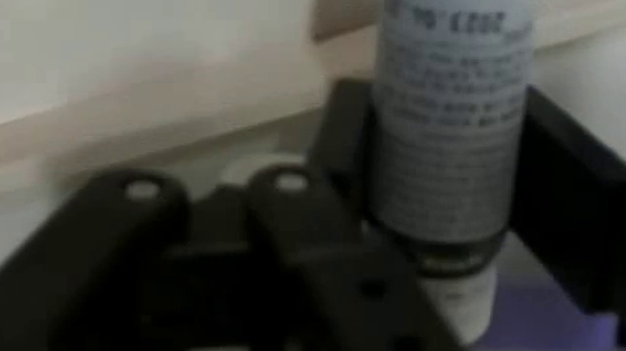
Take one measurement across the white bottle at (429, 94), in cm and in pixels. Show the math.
Actual size ≈ 2.3 cm
Opposite edges: (372, 88), (525, 104)
Size in pixels = sqrt((525 - 372)^2 + (104 - 88)^2) = 154 px
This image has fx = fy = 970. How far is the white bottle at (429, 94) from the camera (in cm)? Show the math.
Distance from the camera = focal length * actual size / size in pixels = 970 * 2.3 / 154 = 14.5 cm
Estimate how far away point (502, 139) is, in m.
0.147
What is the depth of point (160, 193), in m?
0.123
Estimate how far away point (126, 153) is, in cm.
19.7
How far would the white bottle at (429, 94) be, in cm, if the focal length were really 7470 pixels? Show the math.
Distance from the camera = focal length * actual size / size in pixels = 7470 * 2.3 / 154 = 111.6 cm
